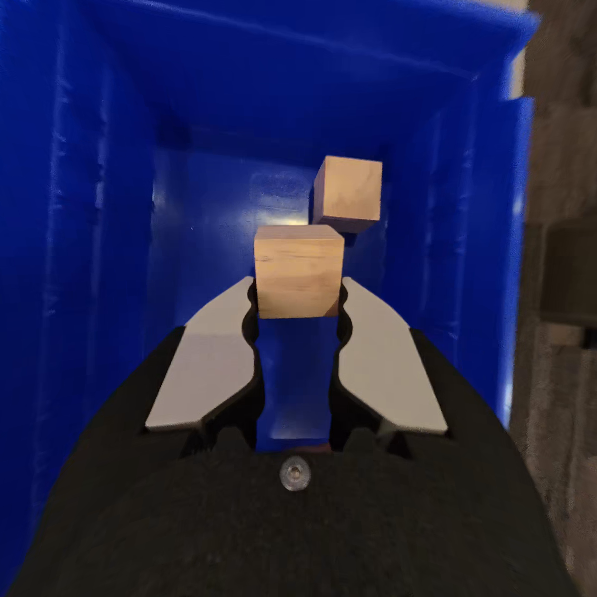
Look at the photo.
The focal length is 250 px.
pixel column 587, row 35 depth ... 41 in
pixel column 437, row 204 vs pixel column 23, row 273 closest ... pixel column 23, row 273
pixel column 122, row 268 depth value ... 6 in
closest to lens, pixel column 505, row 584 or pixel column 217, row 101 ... pixel column 505, row 584
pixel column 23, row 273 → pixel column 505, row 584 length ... 6 in
